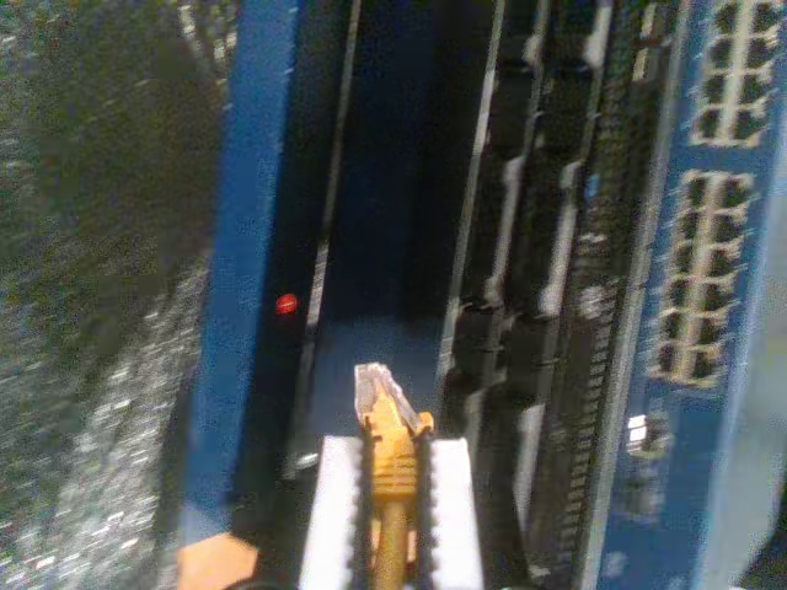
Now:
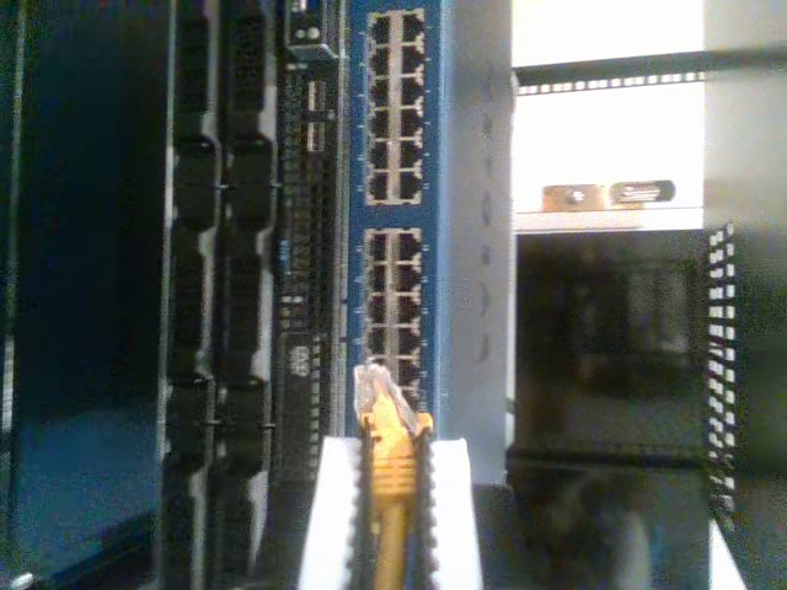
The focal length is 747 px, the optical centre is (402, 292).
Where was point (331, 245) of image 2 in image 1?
[644, 184]
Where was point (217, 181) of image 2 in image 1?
[532, 108]
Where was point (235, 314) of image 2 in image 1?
[532, 245]
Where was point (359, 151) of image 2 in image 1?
[693, 83]
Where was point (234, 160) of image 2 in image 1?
[553, 86]
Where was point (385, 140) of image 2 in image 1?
[725, 72]
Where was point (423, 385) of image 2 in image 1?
[727, 348]
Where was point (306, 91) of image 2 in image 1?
[643, 14]
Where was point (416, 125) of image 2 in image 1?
[765, 57]
